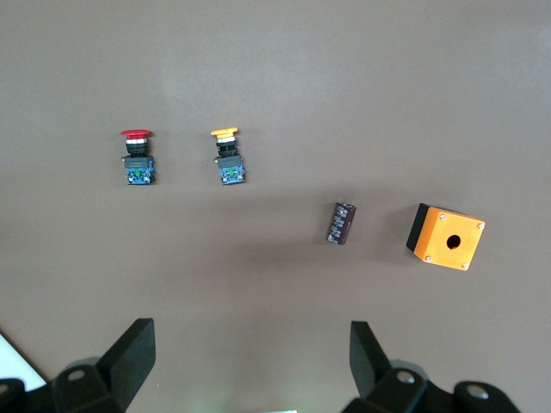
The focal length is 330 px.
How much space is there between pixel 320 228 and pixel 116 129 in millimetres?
346

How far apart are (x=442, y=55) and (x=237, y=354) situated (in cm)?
58.5

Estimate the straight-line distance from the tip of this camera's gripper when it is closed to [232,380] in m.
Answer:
0.51

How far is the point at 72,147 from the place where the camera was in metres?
0.50

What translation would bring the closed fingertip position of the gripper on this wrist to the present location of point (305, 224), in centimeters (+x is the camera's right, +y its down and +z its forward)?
(5.5, -3.4, 37.1)

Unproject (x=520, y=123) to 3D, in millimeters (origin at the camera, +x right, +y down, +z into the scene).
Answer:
(372, -129, 506)

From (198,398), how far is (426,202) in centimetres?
53.2

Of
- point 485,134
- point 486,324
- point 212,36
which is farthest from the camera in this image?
point 486,324

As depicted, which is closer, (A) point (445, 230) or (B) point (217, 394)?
(A) point (445, 230)

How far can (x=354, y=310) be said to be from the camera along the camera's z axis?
0.57m

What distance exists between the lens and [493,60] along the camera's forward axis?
48.3 centimetres

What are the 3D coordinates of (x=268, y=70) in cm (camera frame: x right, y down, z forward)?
(-1.4, -19.7, 47.9)

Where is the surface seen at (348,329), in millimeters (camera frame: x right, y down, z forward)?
(124, 213, 582)

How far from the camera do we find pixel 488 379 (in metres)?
0.61

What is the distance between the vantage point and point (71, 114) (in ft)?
1.59

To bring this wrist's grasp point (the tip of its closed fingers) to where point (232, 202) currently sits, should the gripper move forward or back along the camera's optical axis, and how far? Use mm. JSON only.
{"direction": "forward", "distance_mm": 359}

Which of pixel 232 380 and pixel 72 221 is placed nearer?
pixel 72 221

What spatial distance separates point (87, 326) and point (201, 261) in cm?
23.3

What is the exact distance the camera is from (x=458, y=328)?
1.927 ft

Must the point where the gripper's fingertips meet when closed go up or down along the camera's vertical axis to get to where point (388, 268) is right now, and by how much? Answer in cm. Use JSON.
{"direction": "down", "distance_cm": 4.3}

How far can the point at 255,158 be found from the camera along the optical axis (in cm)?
50.8

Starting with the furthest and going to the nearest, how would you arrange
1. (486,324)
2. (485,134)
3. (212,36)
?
1. (486,324)
2. (485,134)
3. (212,36)

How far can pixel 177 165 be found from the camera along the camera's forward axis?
0.51 m

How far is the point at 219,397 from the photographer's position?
23.96 inches

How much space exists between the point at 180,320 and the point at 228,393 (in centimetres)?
17.1

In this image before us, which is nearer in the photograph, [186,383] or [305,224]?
[305,224]

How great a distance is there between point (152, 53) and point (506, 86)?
1.708 feet
